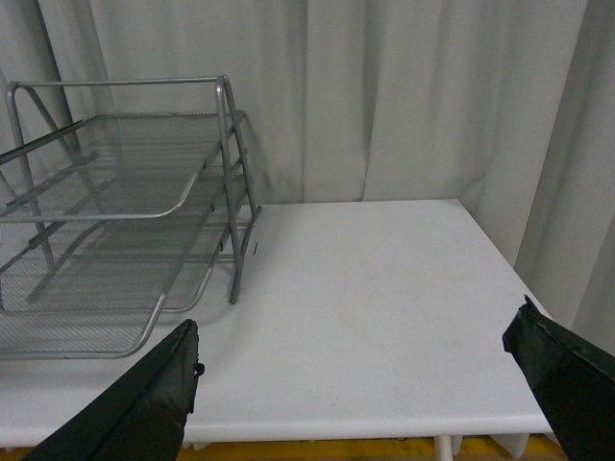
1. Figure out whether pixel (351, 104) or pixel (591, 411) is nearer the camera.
Pixel (591, 411).
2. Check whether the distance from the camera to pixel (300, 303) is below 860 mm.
Yes.
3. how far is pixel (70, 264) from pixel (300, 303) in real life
Approx. 344 mm.
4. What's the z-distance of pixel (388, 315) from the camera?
Approx. 473 mm.
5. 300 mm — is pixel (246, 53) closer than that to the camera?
No.
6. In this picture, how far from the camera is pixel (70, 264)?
Approx. 554 mm.
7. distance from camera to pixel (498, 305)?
Approx. 483 mm.
